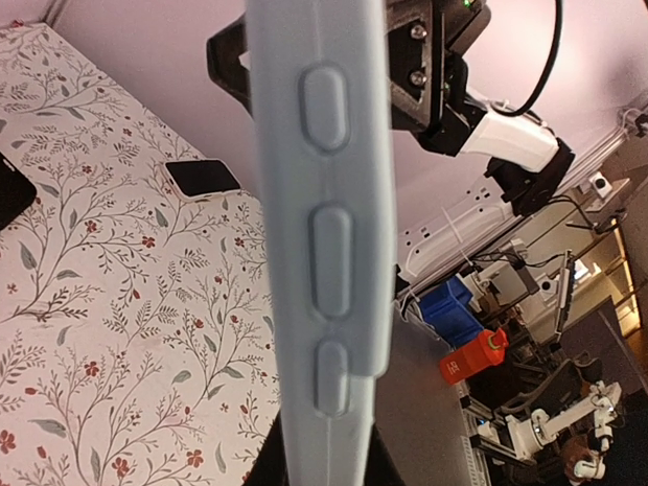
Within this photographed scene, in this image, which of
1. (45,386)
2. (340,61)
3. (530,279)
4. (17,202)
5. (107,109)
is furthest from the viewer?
(530,279)

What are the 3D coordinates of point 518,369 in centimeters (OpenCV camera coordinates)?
(173.4, 113.0, 272.1)

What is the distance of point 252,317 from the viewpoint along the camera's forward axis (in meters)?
0.455

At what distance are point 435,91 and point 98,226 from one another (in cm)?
36.4

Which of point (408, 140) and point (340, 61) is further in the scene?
point (408, 140)

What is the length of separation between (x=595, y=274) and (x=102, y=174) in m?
5.351

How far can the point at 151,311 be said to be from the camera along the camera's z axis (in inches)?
13.41

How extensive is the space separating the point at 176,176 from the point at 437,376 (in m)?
0.693

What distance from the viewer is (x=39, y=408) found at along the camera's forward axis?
0.194m

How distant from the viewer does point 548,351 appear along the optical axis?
10.082ft

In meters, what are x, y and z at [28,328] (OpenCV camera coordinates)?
(-0.249, 0.073, 0.223)

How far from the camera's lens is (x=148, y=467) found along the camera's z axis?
23.5cm

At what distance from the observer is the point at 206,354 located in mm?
362

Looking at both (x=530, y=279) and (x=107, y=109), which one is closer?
(x=107, y=109)

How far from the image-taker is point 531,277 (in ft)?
2.626

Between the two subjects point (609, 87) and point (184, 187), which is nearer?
point (184, 187)

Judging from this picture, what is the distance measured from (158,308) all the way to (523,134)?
436mm

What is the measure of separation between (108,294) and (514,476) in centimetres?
224.0

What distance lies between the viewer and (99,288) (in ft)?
1.002

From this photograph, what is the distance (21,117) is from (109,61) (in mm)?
279

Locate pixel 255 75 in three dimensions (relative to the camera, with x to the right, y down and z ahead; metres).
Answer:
(-0.008, -0.020, 0.039)

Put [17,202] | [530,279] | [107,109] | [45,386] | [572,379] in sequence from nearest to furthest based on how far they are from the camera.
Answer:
[45,386], [17,202], [107,109], [530,279], [572,379]

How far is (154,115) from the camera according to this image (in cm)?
55.5
